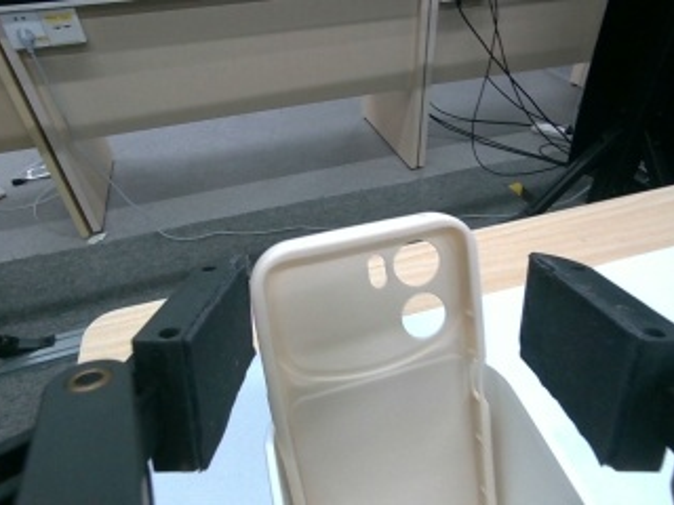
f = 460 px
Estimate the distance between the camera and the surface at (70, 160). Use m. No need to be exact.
1.4 m
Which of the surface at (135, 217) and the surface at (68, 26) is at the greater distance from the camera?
the surface at (135, 217)
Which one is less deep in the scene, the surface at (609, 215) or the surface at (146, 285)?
the surface at (609, 215)
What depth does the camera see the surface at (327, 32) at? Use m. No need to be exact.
1.4 m
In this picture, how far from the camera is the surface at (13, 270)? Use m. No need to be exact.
1.4 m
